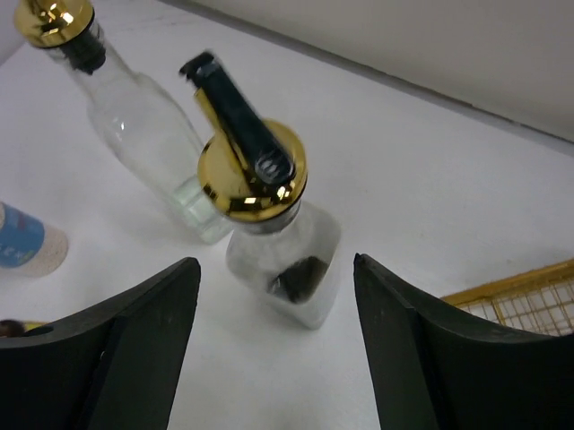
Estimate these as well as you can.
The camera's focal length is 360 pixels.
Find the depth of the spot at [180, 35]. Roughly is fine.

Roughly 52 centimeters from the viewpoint.

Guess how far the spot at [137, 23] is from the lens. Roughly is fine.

54 centimeters, roughly.

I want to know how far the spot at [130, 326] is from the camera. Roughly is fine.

9 centimeters from the camera.

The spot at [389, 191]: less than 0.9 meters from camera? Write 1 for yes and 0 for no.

1

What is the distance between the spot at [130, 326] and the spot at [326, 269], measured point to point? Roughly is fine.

Around 11 centimeters, point to point.

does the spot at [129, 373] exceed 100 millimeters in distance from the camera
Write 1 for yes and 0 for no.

0

